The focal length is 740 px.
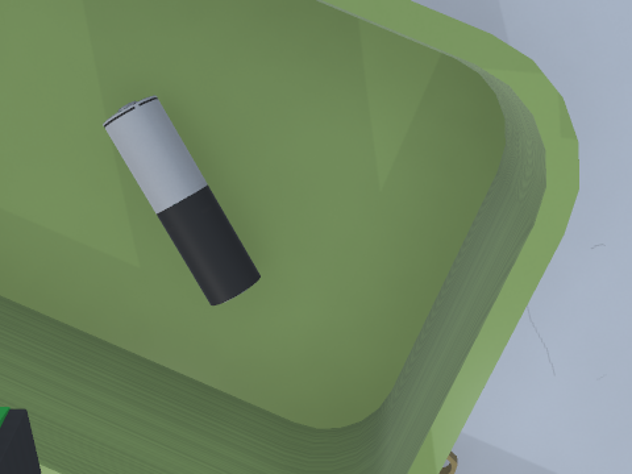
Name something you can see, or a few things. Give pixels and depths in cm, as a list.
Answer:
- battery (182,199): 22.1 cm
- bin (306,174): 23.2 cm

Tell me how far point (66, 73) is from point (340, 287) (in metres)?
0.11

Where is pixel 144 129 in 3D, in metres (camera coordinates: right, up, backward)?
(-0.050, 0.031, -0.217)

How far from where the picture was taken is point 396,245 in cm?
23.4

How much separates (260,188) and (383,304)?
0.179 ft

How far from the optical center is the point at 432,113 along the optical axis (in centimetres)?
22.3

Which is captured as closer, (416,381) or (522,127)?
(522,127)

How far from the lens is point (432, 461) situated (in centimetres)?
17.4

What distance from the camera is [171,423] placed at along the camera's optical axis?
8.91 inches

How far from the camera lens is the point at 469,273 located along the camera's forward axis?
0.20m

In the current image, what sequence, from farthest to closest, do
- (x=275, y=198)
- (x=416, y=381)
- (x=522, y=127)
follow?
1. (x=275, y=198)
2. (x=416, y=381)
3. (x=522, y=127)

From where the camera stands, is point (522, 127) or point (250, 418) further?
point (250, 418)

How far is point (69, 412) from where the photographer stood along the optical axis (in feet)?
0.69

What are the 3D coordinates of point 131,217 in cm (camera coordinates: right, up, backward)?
(-6.1, 0.6, -24.3)

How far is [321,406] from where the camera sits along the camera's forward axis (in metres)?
0.25

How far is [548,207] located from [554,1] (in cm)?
8.7

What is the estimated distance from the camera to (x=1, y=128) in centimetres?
24.1

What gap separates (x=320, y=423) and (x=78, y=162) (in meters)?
0.12
